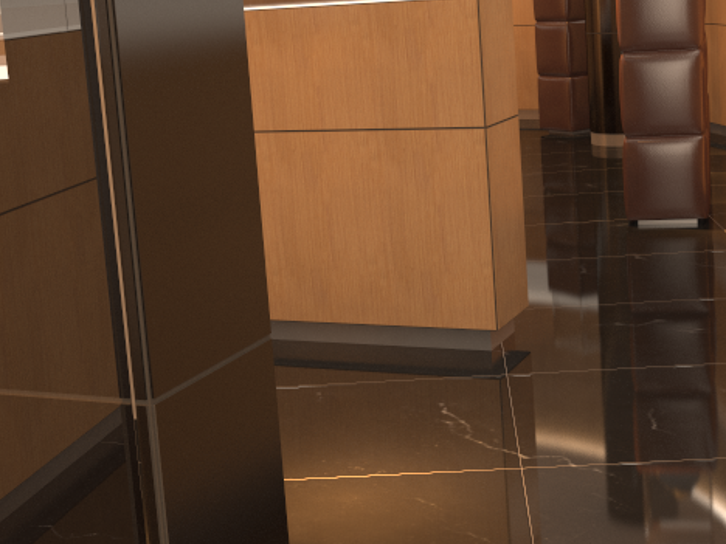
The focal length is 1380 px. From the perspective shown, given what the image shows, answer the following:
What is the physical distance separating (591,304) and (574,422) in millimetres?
1621

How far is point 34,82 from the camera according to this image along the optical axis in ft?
6.17

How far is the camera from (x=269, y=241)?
5.95 meters

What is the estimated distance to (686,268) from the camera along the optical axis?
22.5 ft

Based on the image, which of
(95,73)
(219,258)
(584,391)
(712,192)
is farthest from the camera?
(712,192)

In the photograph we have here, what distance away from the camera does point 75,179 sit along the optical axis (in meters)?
2.00

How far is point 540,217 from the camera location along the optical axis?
8454mm

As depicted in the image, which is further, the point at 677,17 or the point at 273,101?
the point at 677,17

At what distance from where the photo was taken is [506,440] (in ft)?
15.2

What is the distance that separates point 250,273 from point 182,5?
0.51m

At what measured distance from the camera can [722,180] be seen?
930cm

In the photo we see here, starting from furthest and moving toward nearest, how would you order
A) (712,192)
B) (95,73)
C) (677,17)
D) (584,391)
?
(712,192)
(677,17)
(584,391)
(95,73)

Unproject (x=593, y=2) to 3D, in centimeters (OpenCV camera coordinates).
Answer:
(188, -221, 1112)

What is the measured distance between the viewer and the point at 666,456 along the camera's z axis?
14.4 ft

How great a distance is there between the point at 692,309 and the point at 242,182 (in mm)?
4043

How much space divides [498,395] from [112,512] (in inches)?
123

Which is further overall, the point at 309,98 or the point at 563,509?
the point at 309,98

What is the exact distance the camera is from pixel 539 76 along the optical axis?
12.4 m

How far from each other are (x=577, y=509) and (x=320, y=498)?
786 millimetres

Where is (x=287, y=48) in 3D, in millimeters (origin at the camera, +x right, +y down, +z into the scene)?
(-314, -933, 5701)

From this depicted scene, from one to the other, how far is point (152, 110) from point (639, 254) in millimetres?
5381

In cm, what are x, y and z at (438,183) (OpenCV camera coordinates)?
(30, -36, 555)

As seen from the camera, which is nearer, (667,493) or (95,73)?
(95,73)
